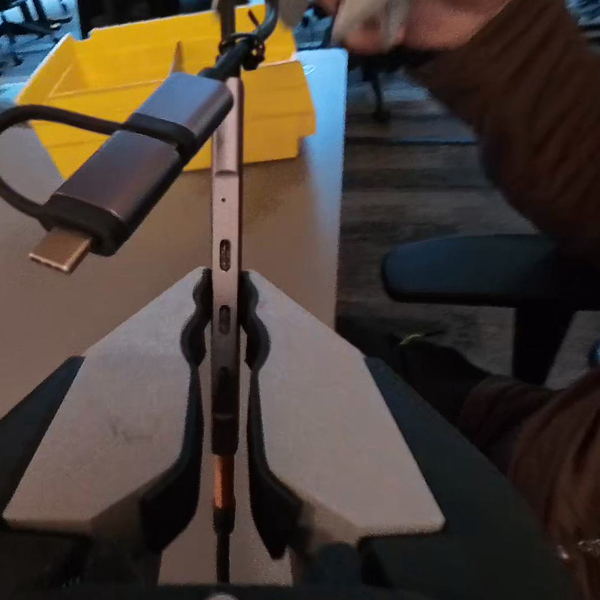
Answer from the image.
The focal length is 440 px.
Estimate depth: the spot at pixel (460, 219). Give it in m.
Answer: about 1.663 meters
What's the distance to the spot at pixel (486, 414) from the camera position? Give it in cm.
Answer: about 44.2 centimeters
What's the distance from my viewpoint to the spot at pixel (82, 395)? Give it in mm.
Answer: about 79 millimeters
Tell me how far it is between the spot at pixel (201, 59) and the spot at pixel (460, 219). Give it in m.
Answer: about 1.273 meters
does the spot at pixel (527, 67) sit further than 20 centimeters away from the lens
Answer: yes
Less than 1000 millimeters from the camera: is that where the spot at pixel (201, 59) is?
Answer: yes
